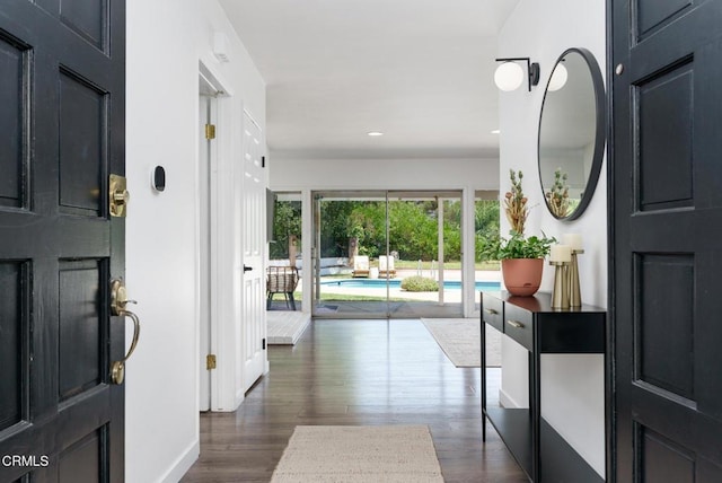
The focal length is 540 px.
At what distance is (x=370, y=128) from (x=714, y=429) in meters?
5.75

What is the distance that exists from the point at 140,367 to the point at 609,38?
6.35 feet

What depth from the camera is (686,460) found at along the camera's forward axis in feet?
3.75

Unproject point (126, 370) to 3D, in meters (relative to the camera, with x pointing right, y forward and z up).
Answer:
(-0.84, 1.94, -0.46)

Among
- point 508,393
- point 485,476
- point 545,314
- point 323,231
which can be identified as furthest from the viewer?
point 323,231

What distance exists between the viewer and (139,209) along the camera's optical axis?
208 cm

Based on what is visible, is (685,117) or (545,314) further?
(545,314)

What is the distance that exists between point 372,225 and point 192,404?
6223 mm

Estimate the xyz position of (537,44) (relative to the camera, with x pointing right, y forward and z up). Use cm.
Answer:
(98, 300, 109)

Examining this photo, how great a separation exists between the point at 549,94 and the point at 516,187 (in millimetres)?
546

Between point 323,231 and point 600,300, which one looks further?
point 323,231

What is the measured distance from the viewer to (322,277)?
8766 millimetres

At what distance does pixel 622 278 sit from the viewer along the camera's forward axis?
54.8 inches

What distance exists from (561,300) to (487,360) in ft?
10.3

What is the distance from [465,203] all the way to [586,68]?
6366 millimetres

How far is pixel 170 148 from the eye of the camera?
2443mm

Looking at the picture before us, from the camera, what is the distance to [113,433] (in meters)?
1.27

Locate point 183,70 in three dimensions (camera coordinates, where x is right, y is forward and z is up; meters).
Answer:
(-0.85, 2.61, 0.82)

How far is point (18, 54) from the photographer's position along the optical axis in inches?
36.6

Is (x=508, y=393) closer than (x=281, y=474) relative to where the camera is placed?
No

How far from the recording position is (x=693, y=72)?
1.11m

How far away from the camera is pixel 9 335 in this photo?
0.93m

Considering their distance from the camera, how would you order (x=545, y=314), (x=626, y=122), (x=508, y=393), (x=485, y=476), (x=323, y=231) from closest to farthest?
1. (x=626, y=122)
2. (x=545, y=314)
3. (x=485, y=476)
4. (x=508, y=393)
5. (x=323, y=231)
